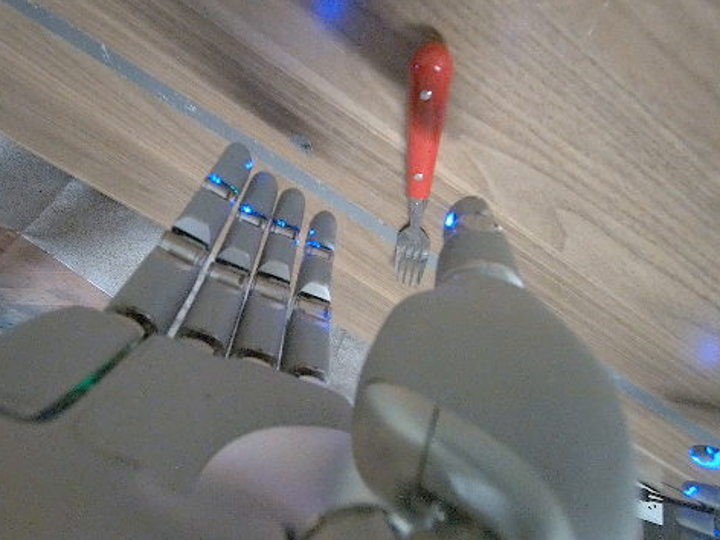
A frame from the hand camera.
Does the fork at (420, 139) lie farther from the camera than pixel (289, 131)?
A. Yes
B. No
B
